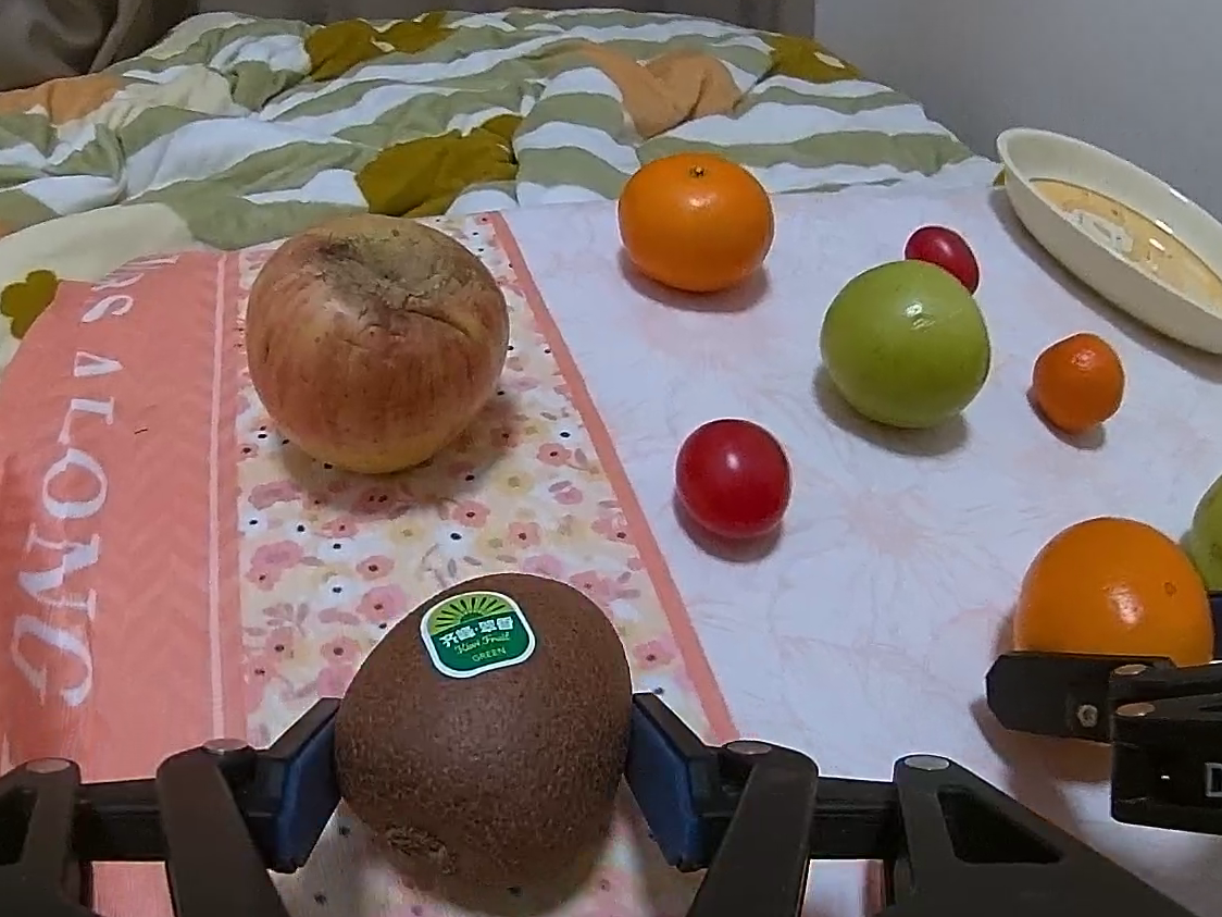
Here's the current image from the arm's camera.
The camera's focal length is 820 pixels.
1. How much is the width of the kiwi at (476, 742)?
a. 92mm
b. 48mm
b. 48mm
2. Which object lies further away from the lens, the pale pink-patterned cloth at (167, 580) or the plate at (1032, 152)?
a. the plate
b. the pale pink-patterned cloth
a. the plate
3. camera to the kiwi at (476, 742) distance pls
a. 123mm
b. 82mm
a. 123mm
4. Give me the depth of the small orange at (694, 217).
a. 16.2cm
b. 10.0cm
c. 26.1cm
c. 26.1cm
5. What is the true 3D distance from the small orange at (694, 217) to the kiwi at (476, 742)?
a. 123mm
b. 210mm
b. 210mm
